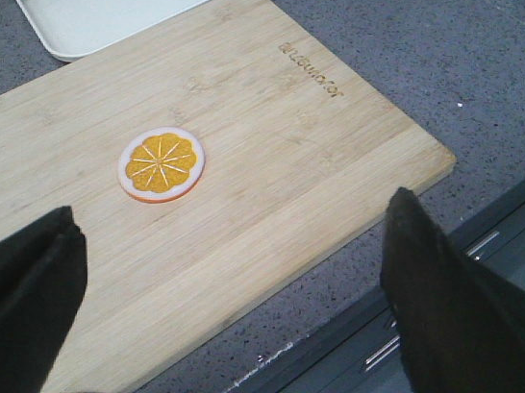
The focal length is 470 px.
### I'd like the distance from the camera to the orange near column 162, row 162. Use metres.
The depth is 0.308 metres.

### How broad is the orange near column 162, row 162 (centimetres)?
About 5.5 centimetres.

